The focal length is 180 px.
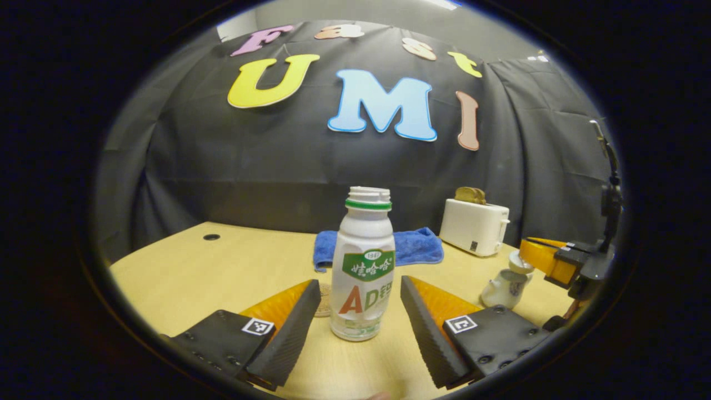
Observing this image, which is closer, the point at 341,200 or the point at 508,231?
the point at 341,200

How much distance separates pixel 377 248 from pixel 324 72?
67.3cm

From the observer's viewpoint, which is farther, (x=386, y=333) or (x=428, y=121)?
(x=428, y=121)

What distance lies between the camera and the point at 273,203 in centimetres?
53.9

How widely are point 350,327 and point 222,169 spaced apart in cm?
63.3

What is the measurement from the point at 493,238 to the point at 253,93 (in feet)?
3.181

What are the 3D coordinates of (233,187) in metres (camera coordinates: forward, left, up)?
(0.500, 0.426, 0.063)

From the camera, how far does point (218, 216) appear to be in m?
0.522

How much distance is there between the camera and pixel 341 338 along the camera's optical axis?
164 millimetres

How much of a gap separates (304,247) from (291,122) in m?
0.434

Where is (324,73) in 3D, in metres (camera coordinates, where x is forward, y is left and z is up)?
(0.463, 0.124, 0.526)

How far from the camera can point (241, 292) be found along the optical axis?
22.3 cm

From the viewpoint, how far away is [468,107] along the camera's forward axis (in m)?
0.576

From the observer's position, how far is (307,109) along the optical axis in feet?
1.578

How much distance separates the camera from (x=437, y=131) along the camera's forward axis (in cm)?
56.5

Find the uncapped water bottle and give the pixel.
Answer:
(364, 266)

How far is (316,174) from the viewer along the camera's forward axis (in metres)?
0.532
